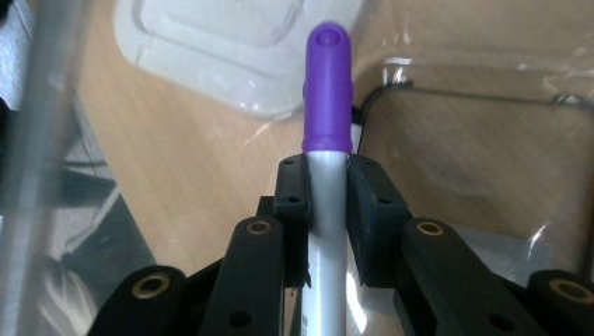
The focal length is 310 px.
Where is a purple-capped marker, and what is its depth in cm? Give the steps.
Location: (328, 83)
Edge pixels: (304, 87), (352, 88)
Apparent size = √((352 - 304)² + (88 - 87)²) = 48 px
Real size ≈ 1.8 cm
Distance from the camera = focal length × real size / apparent size = 310 × 1.8 / 48 = 11.6 cm
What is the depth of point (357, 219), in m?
0.088
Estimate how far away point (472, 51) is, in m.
0.141
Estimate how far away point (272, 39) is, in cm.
17.0
